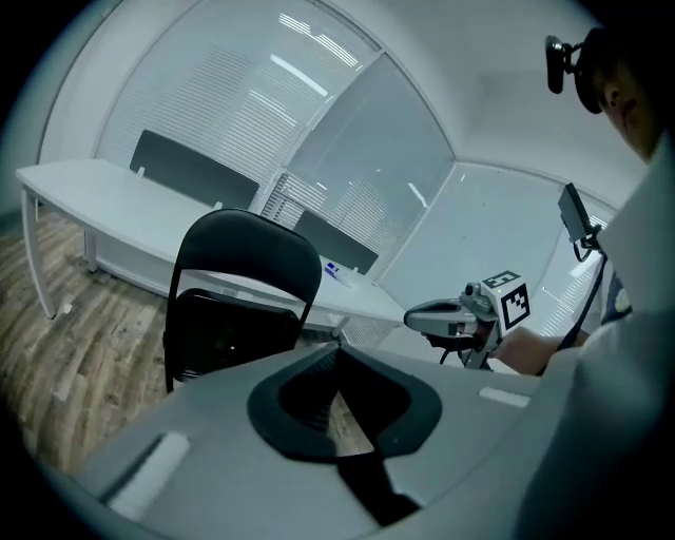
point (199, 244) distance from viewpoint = 0.33 m
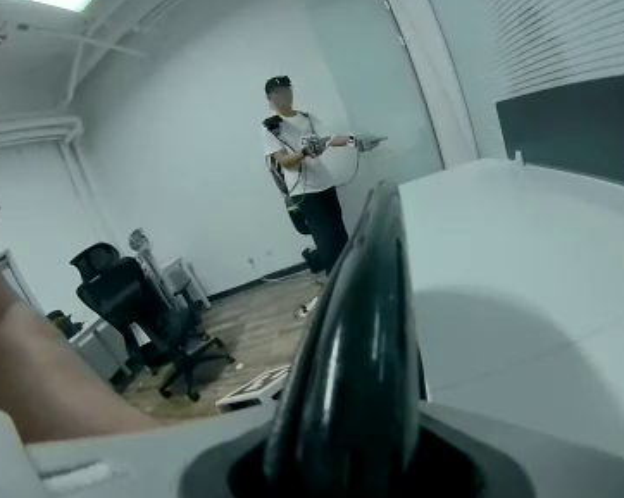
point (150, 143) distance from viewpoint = 2.87 m
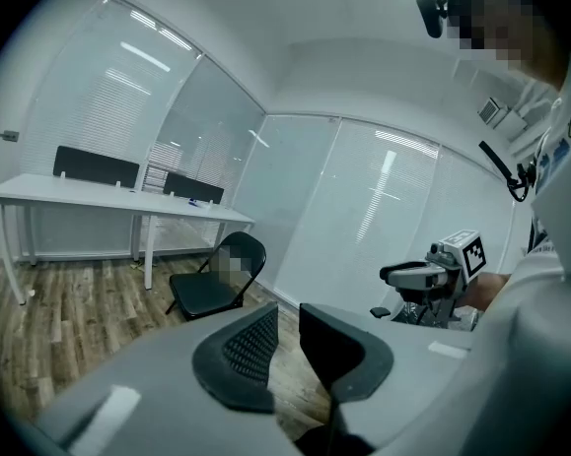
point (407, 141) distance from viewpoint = 1.22 m
